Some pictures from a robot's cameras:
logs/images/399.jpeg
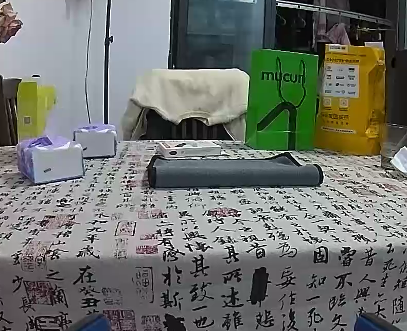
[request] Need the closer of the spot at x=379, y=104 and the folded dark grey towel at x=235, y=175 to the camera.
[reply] Closer: the folded dark grey towel at x=235, y=175
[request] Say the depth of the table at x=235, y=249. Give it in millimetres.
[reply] It's 380 mm away.
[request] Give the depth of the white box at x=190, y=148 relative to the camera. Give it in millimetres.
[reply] Close to 879 mm.
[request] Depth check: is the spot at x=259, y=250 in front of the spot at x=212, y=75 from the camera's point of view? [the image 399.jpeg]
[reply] yes
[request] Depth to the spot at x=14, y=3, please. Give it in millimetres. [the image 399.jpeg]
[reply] Close to 1244 mm.
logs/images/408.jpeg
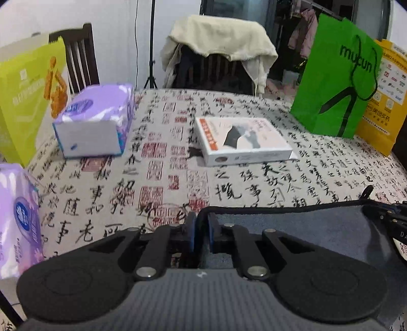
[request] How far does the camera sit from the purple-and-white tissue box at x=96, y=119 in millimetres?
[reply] The camera is 200 mm from the purple-and-white tissue box at x=96, y=119.
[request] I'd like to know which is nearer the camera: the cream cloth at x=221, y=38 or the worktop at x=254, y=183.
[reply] the worktop
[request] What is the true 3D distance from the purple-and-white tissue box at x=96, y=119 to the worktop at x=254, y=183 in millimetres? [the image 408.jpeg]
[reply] My estimate is 211 mm.
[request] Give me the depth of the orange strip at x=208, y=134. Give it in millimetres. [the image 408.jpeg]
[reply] I'd say 265 mm.
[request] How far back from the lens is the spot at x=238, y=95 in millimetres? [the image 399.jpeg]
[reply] Depth: 1825 mm.
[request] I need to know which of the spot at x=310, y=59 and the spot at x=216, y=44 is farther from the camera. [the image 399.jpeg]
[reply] It's the spot at x=216, y=44.
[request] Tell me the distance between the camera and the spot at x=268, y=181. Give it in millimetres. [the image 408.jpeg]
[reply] 238 mm.
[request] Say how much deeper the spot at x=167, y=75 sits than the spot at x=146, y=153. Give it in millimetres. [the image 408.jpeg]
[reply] Something like 772 mm.
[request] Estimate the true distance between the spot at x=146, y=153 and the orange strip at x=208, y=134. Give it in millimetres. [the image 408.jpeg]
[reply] I get 92 mm.
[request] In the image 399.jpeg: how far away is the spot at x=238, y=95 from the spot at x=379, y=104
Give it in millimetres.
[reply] Just about 891 mm.
